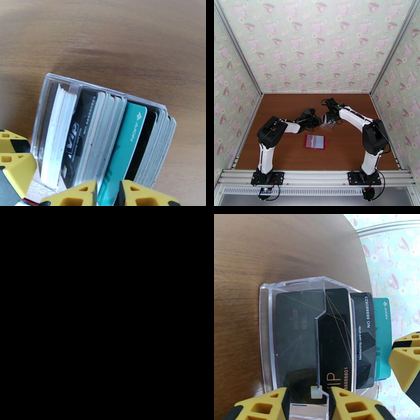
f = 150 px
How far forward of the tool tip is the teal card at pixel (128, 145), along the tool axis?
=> 1.5 cm
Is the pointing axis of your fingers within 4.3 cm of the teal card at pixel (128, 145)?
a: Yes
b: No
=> a
